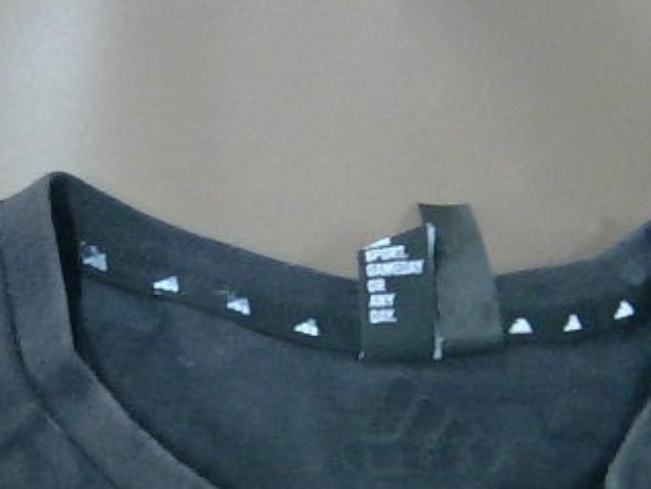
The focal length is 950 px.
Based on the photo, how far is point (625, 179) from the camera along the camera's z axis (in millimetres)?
311

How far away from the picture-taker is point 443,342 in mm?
272

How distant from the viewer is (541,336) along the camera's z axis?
280 mm

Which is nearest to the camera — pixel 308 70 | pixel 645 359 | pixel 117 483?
pixel 117 483

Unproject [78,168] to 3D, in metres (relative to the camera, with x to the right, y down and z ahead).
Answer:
(-0.071, -0.022, 0.273)

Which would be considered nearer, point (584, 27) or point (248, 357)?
point (248, 357)

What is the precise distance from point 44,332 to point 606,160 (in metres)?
0.18

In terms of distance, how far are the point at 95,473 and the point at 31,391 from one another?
0.092ft

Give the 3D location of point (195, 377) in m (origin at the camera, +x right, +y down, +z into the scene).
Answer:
(-0.035, 0.036, 0.256)

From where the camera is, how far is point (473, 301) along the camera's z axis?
27.8cm

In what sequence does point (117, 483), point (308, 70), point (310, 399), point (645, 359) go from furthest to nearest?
1. point (308, 70)
2. point (645, 359)
3. point (310, 399)
4. point (117, 483)

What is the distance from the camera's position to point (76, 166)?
0.27 metres

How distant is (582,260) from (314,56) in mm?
104

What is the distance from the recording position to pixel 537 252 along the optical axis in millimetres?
290

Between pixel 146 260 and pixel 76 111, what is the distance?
55 mm

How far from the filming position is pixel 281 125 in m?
0.30

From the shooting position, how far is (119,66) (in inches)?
11.68

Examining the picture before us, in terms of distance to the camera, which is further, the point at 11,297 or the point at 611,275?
the point at 611,275

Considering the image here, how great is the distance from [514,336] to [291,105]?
0.319 ft

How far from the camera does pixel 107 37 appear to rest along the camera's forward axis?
302 mm

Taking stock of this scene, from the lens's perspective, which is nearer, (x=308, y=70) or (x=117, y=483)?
(x=117, y=483)

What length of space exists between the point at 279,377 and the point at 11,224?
8.5 centimetres

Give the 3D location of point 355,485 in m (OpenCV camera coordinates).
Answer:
(0.008, 0.064, 0.249)
